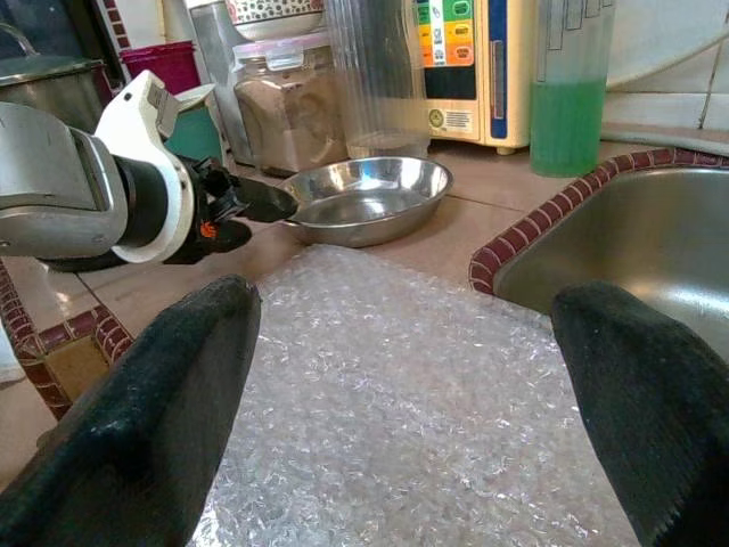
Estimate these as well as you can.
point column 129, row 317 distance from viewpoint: 32.3 cm
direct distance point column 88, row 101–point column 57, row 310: 36.4 cm
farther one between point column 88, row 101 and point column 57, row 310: point column 88, row 101
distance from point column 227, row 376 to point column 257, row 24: 46.7 cm
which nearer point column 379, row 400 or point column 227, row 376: point column 227, row 376
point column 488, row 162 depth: 48.1 cm
